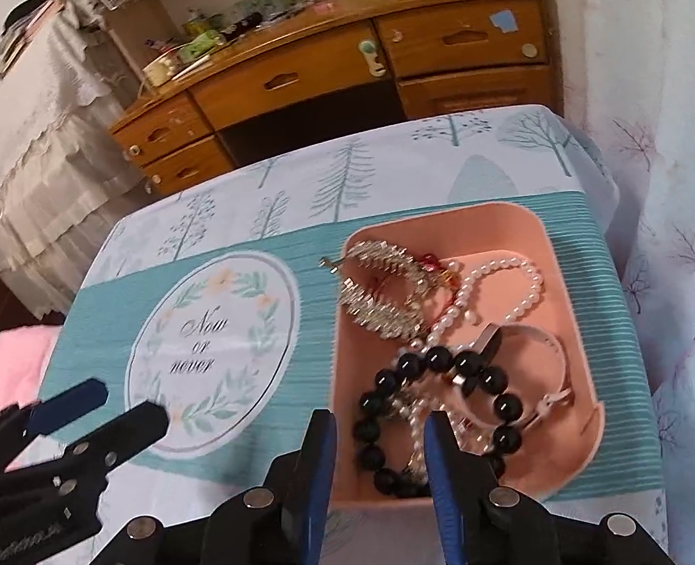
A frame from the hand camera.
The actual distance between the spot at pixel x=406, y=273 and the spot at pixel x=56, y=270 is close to 1.815 m.
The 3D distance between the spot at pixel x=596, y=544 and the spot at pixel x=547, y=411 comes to 0.130 m.
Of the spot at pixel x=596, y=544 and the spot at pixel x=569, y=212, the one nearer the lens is the spot at pixel x=596, y=544.
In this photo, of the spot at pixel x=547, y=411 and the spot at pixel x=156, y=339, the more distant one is the spot at pixel x=156, y=339.
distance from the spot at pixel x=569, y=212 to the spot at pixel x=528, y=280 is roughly 0.079 m
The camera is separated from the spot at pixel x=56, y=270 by 1.441 m.
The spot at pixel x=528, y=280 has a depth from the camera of 0.244 m.
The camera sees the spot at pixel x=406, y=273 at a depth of 0.269 m.
